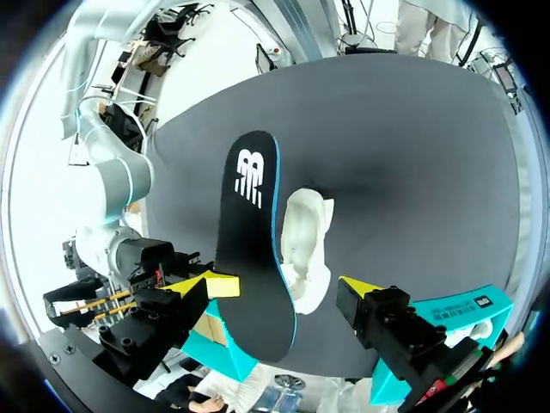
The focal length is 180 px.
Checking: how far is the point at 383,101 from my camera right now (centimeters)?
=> Close to 31.1 cm.
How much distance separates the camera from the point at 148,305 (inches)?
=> About 2.4 in.
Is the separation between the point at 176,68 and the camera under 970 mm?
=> no
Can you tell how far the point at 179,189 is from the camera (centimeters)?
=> Close to 59.7 cm.
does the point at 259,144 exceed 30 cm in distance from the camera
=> no
